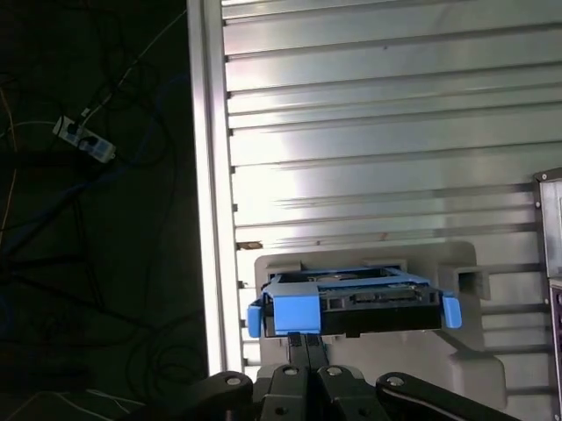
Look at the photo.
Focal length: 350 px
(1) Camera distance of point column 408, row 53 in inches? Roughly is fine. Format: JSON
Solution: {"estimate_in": 14}
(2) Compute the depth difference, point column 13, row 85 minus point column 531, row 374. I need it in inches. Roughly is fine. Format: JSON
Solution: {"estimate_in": 36}
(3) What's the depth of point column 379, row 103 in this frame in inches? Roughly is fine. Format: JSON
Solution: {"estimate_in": 14}
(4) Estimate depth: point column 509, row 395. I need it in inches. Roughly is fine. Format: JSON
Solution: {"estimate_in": 13}
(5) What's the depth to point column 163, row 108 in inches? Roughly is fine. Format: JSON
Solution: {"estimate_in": 48}
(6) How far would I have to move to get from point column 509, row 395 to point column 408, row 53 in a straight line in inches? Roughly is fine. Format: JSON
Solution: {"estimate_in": 14}
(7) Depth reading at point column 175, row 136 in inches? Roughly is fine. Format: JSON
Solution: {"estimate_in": 48}
